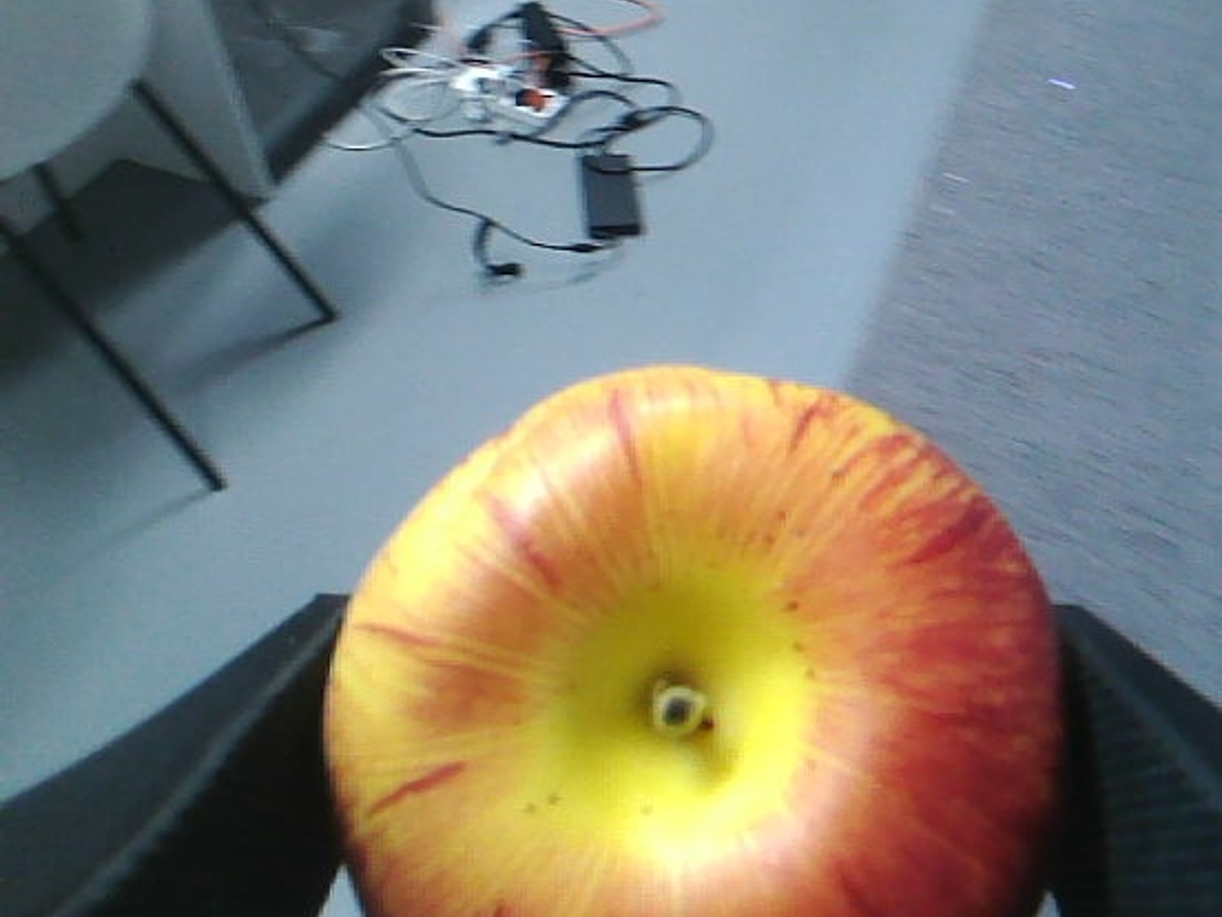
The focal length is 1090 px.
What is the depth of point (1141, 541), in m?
0.482
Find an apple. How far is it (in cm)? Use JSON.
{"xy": [709, 577], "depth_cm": 9.9}
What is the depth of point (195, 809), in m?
0.081
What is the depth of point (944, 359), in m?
0.555
